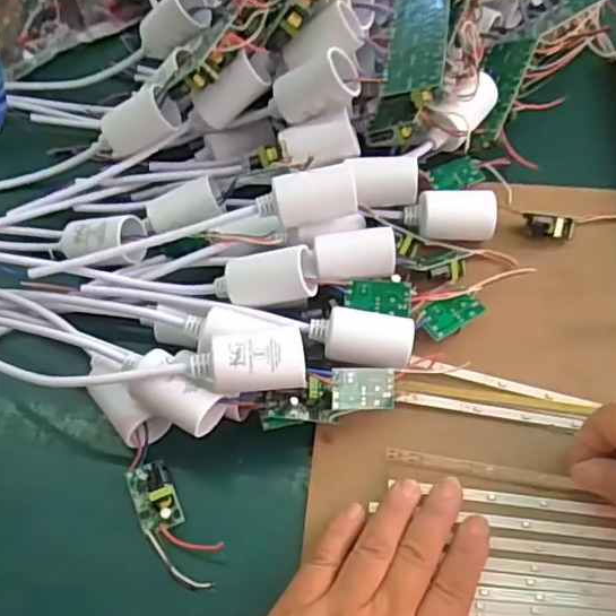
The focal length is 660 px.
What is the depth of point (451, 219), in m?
0.387
